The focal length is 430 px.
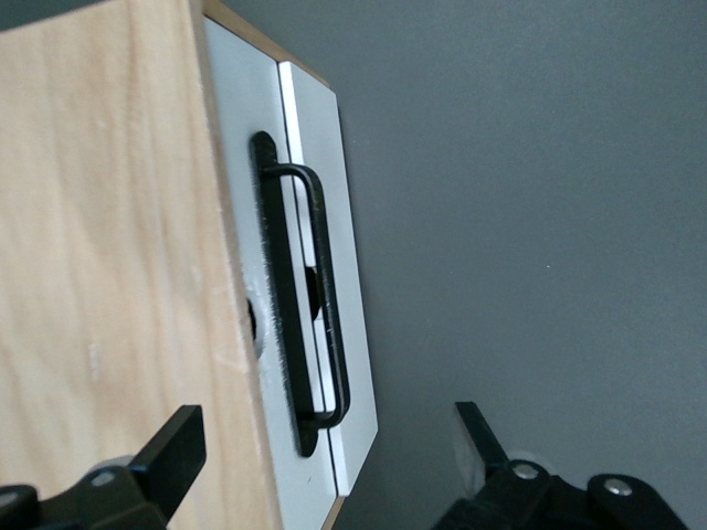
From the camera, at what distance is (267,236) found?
0.252 metres

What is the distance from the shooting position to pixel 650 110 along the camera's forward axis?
0.332m

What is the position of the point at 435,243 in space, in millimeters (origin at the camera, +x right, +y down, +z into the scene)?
(72, -24, 393)

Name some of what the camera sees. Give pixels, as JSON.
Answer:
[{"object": "drawer", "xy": [315, 254]}]

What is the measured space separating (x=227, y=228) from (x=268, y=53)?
0.444ft

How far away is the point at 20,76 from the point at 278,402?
22.9 centimetres

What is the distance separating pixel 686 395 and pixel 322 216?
0.344 meters

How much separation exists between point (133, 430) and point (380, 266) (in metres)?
0.243

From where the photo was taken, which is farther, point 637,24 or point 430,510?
point 430,510

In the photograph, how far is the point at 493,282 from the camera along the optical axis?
0.385m

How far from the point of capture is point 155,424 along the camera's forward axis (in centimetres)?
24.4

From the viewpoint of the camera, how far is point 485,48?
35.6cm

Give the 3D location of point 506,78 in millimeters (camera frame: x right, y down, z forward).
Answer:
(125, -160, 356)

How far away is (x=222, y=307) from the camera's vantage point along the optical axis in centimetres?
21.9

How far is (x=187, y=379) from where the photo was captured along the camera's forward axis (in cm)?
23.2

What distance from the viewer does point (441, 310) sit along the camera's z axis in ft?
1.318

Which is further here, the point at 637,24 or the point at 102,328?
the point at 637,24

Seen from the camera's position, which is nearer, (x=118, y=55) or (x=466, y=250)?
(x=118, y=55)
